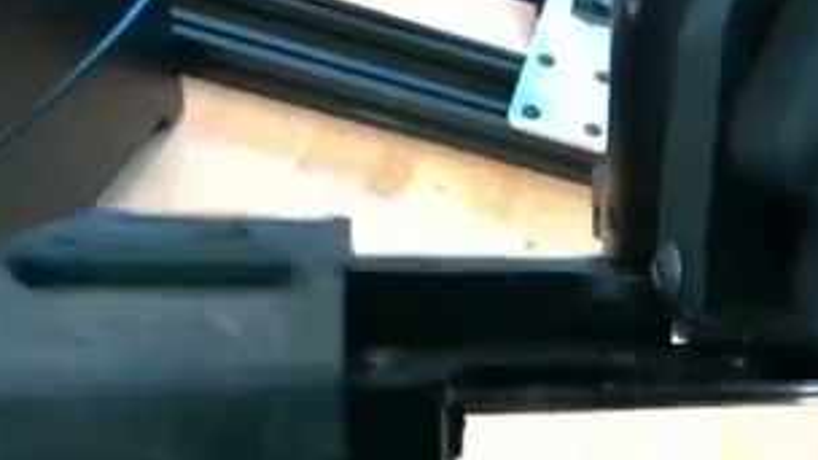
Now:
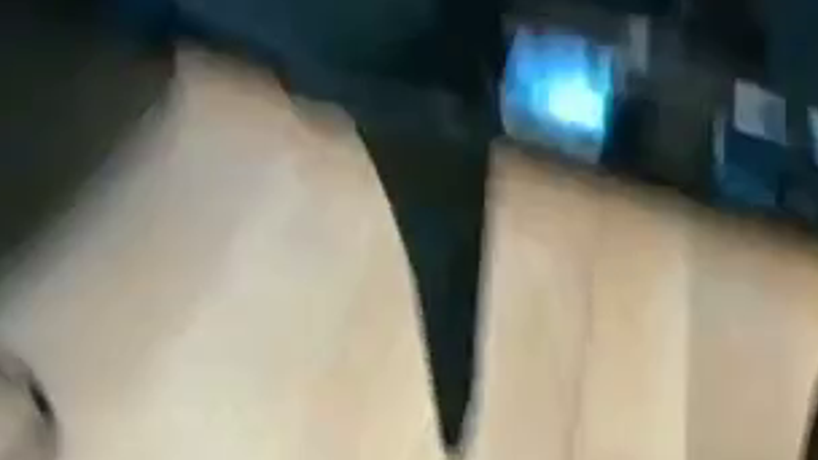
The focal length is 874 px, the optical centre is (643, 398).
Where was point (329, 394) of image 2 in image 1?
hidden
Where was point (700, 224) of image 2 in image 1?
hidden
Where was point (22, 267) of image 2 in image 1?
hidden
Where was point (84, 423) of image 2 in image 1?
hidden
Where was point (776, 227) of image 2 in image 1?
hidden
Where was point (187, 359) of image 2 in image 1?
hidden
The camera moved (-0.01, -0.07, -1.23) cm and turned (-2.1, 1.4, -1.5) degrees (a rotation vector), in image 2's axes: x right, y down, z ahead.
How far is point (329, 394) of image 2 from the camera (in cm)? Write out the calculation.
Match in image 1: hidden, so can't triangulate
Depth by eye ≈ 30.9 cm
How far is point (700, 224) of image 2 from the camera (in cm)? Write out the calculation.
Match in image 1: hidden, so can't triangulate
Depth by eye ≈ 45.4 cm
